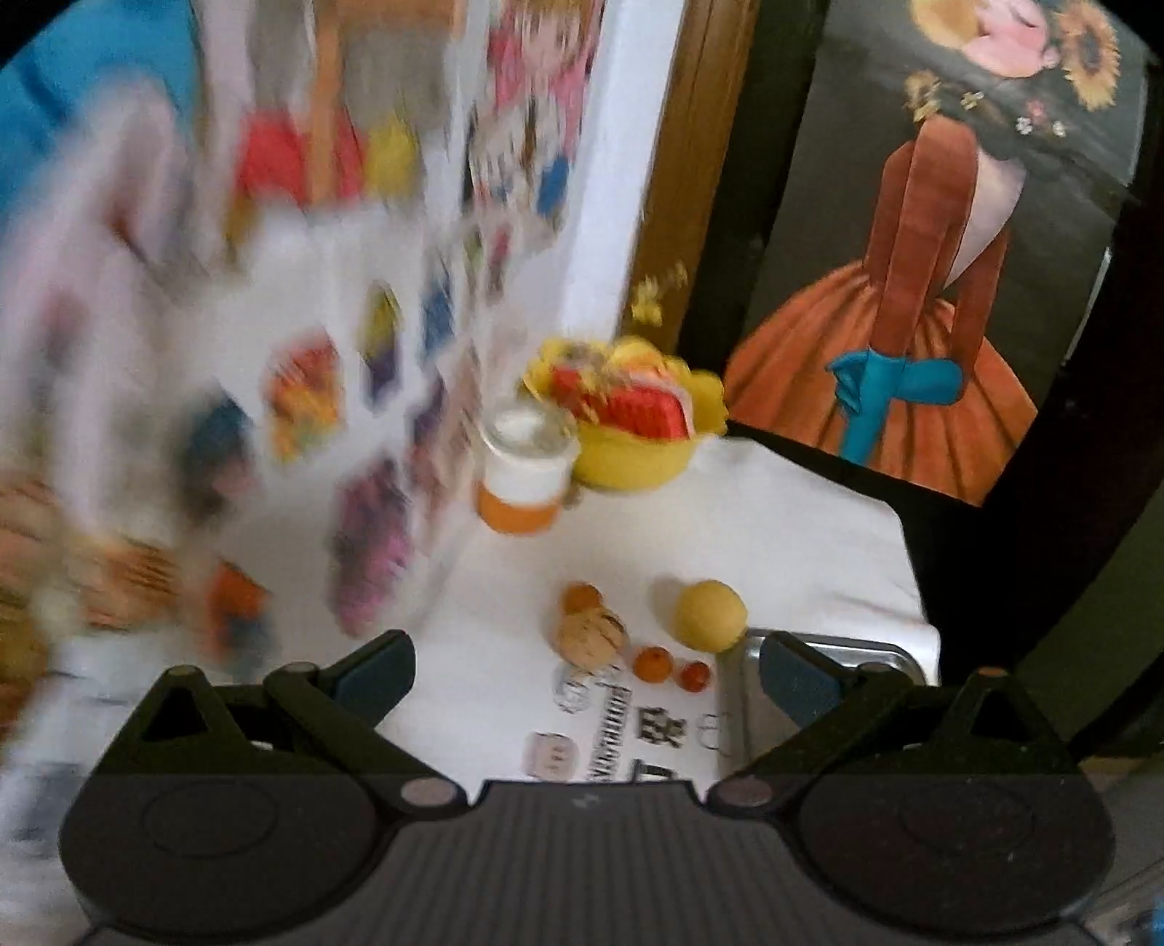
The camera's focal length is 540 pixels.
Can you estimate how wide the pale yellow round fruit near (709, 615) actually is? Measure in centimetres. Round it. Tell me briefly.
The pale yellow round fruit near (709, 615): about 6 cm.
If I'm looking through this camera, how far away is the pale yellow round fruit near (709, 615)? Measure in centimetres. Round it. Tell me briefly.
Roughly 40 cm.
